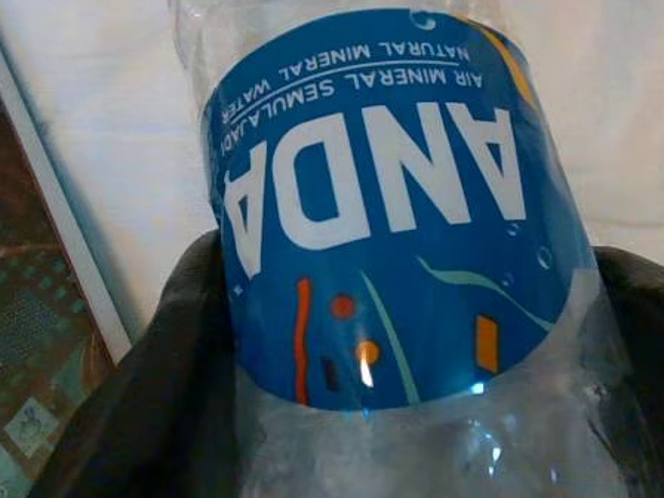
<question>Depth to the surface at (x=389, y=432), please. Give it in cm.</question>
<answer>6.8 cm.</answer>
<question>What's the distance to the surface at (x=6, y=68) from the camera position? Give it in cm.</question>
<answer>16.1 cm.</answer>
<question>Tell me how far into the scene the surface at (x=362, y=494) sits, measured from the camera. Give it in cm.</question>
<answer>6.9 cm.</answer>
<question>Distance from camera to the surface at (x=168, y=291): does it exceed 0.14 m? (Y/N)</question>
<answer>N.</answer>
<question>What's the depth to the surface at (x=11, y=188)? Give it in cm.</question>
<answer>14.1 cm.</answer>
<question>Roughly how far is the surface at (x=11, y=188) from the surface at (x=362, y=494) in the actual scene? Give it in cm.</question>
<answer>11.2 cm.</answer>
